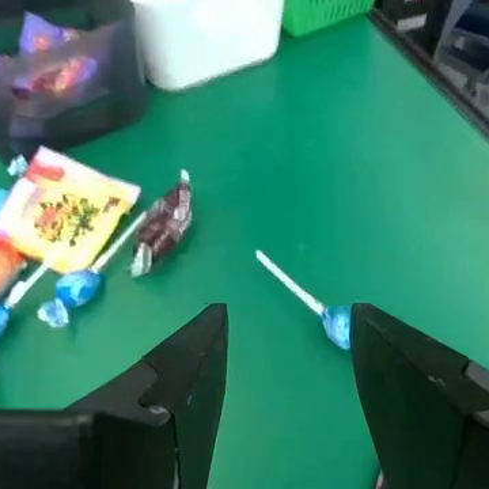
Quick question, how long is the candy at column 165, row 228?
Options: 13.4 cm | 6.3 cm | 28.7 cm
6.3 cm

